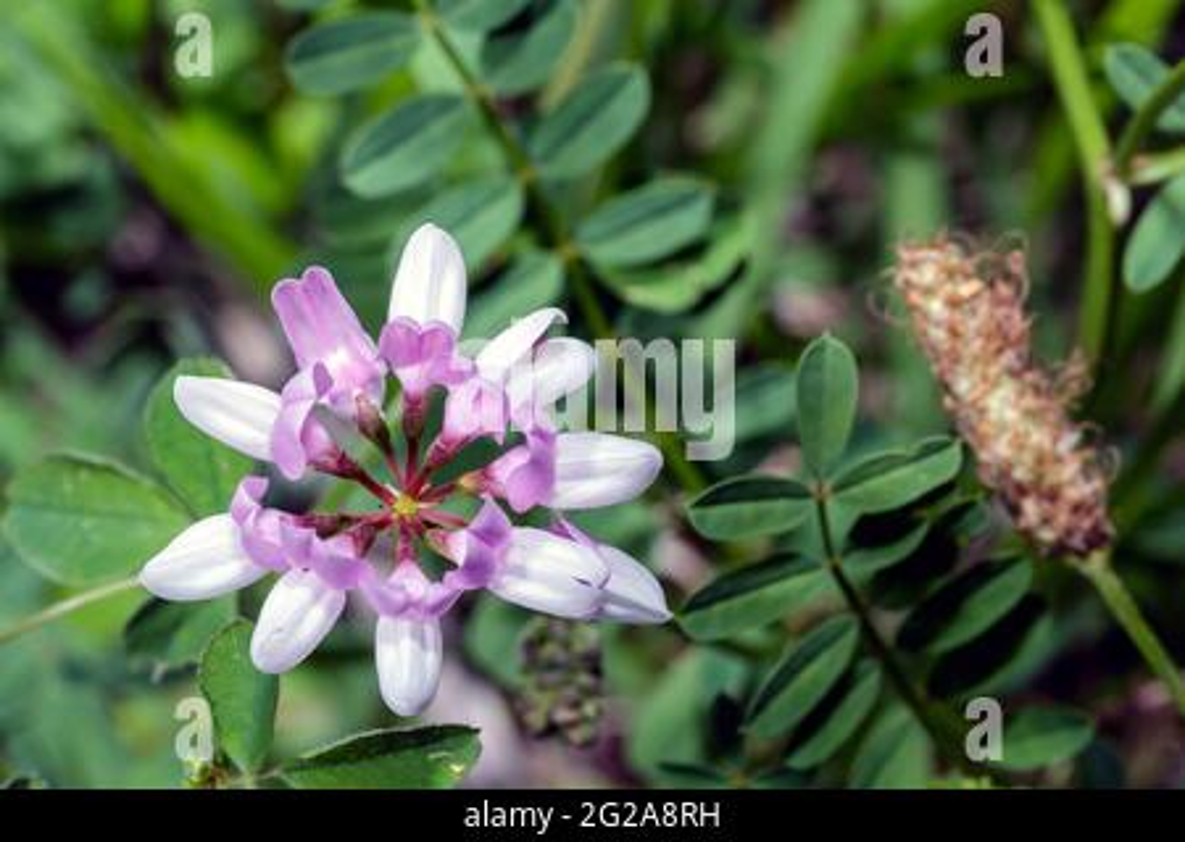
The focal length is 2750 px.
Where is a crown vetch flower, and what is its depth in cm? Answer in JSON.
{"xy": [409, 482], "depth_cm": 16.2}
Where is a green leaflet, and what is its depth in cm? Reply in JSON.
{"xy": [391, 761], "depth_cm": 16.4}
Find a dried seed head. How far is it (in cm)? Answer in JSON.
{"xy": [1007, 393], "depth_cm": 17.6}
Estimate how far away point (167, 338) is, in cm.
24.0
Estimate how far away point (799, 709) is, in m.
0.179
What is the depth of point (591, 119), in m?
0.198
